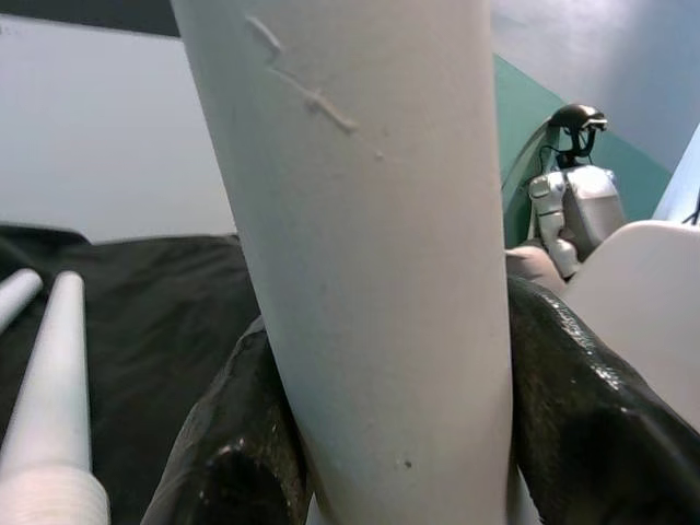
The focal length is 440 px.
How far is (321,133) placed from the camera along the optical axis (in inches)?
2.05

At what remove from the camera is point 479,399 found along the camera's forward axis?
0.063 metres

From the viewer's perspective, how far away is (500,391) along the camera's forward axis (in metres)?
0.065

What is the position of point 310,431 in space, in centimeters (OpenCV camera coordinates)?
(-0.5, 2.7, 6.6)

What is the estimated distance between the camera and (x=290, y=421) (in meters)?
0.066

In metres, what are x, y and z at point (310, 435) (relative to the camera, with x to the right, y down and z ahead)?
(-0.005, 0.028, 0.066)

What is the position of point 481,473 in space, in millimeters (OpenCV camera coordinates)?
(20, 33, 65)

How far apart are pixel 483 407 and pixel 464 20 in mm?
52

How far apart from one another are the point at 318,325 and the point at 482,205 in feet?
0.088

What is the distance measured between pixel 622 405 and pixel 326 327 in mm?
39

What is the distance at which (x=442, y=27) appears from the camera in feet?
0.170

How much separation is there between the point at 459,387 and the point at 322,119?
0.130 feet

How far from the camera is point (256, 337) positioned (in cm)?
7.2

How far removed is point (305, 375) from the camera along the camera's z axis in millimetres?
62

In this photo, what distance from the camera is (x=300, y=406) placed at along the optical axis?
2.55 inches

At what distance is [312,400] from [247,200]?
1.16 inches

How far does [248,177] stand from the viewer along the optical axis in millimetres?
57

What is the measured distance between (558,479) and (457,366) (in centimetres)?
2.1
